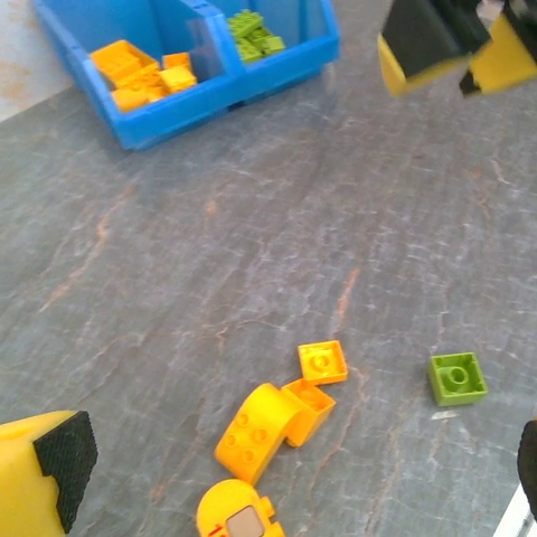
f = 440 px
| farther one between the blue bin and the small green brick @ (454,374) | The blue bin |
| d(the orange square @ (322,360), the blue bin @ (161,27)) | 538 mm |
| the orange square @ (322,360) span across | 33 mm |
| the orange square @ (322,360) observed depth | 338 mm |
| required jaw opening for the small green brick @ (454,374) | 37 mm |
